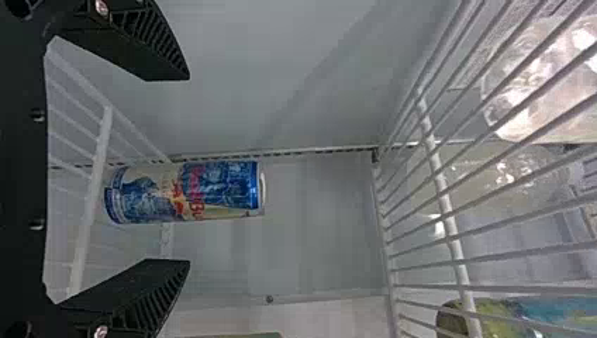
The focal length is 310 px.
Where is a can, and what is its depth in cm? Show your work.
Location: (193, 192)
Edge pixels: (182, 164), (186, 220)
Span in the image = sqrt((186 - 182)**2 + (220 - 164)**2) = 56 px
Real span ~ 4.9 cm
Depth = focal length * real span / span in the image = 310 * 4.9 / 56 = 27.1 cm
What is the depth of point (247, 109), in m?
0.315
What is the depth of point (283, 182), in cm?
43.8
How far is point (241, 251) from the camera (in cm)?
41.0
